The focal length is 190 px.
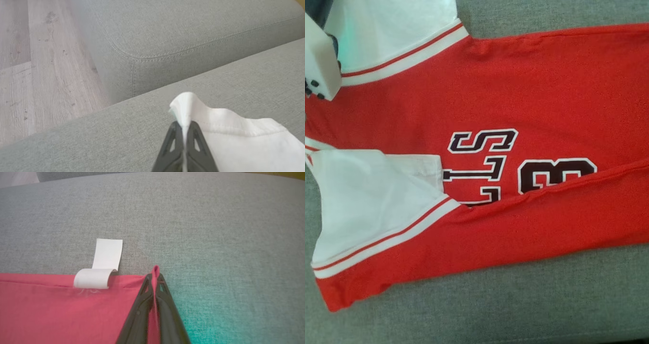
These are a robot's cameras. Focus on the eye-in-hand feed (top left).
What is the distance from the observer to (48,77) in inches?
33.70

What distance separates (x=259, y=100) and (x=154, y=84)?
0.206 metres

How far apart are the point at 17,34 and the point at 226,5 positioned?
1085 millimetres

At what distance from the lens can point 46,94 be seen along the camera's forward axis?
0.790m

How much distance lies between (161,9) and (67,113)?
1.641 ft

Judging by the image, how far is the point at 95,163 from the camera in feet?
0.624

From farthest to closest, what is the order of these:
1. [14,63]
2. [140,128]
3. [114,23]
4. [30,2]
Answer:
[30,2], [14,63], [114,23], [140,128]

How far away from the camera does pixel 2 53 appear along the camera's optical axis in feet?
3.281

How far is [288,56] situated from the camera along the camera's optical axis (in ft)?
0.965

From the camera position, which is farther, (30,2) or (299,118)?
(30,2)

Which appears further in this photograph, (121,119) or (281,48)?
(281,48)

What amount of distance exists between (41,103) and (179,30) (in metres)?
0.612

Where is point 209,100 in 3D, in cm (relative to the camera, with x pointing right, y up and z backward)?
(7.2, -1.8, -23.4)

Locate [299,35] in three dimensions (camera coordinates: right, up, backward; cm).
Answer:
(39.3, 14.0, -47.1)

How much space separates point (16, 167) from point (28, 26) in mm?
1162

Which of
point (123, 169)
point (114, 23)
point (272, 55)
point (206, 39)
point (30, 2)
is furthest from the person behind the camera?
point (30, 2)

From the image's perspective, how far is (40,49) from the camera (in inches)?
39.39

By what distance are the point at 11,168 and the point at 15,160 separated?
1.0 cm

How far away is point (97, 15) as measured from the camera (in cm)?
48.6

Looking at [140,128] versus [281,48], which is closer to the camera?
[140,128]

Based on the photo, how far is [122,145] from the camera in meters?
0.202

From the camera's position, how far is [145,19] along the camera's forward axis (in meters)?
0.422

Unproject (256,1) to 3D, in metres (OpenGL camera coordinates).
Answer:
(0.256, 0.211, -0.462)
